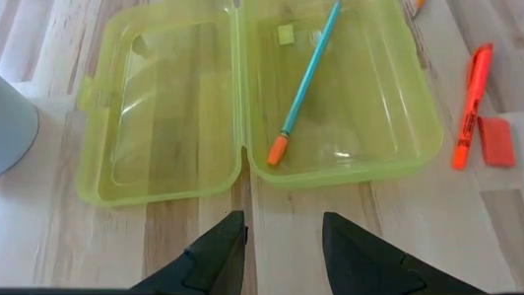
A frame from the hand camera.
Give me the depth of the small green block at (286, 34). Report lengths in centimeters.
32.8 centimeters
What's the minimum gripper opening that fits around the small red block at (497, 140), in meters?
0.024 meters
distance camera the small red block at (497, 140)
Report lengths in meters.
0.262 meters
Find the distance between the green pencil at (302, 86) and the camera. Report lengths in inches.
11.5 inches
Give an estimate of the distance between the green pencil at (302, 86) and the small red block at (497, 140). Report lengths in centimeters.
16.9 centimeters
